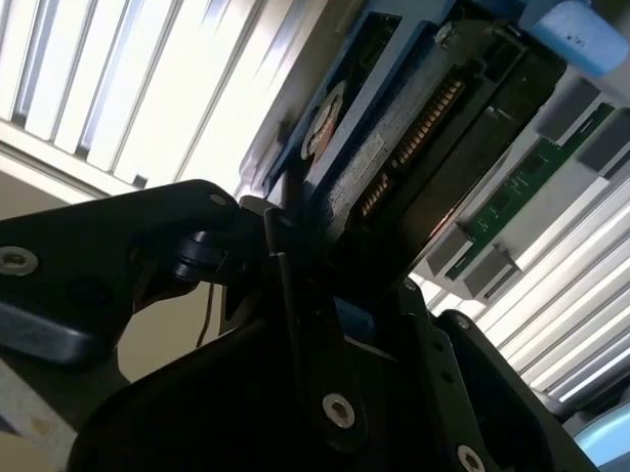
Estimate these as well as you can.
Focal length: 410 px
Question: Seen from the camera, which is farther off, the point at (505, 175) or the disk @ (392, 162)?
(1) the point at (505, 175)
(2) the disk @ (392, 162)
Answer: (1)

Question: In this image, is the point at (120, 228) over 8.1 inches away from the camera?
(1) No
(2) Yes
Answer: (1)

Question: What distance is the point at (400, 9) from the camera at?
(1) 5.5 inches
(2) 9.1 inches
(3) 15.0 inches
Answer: (1)

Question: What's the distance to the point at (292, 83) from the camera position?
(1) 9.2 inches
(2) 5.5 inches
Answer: (1)

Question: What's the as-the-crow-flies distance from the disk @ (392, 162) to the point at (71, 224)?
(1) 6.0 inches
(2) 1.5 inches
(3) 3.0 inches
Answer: (3)

